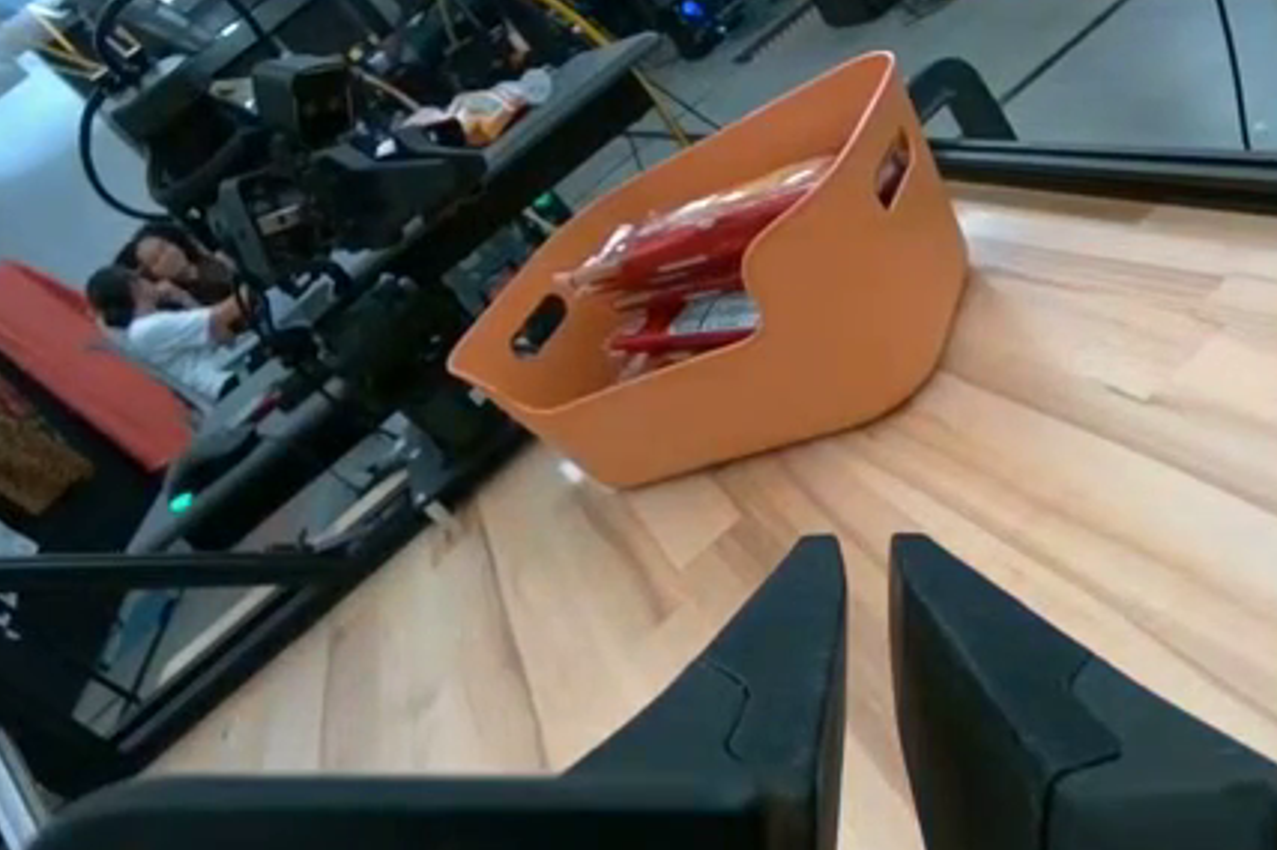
### The orange plastic rectangular basket located at (x=853, y=264) — depth (cm)? Reply in plain English.
The distance from the camera to the orange plastic rectangular basket located at (x=853, y=264) is 42cm.

### In the real world, how wide is the orange plastic rectangular basket located at (x=853, y=264) (cm)? Reply in plain English.
The physical width of the orange plastic rectangular basket located at (x=853, y=264) comes out to 25cm.

